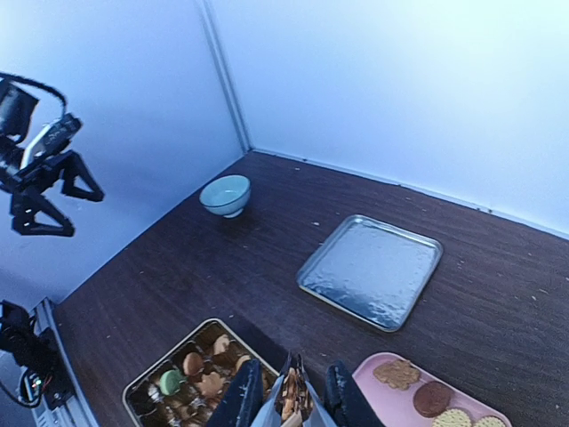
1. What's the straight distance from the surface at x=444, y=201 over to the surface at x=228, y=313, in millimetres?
454 millimetres.
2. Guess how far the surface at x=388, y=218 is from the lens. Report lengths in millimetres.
546 millimetres.
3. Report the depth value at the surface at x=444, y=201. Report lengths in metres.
0.546 metres.
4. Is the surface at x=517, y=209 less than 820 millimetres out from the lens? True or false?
True.
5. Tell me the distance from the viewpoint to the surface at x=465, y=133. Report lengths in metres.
0.468 metres.
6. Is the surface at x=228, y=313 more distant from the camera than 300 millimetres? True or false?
True.
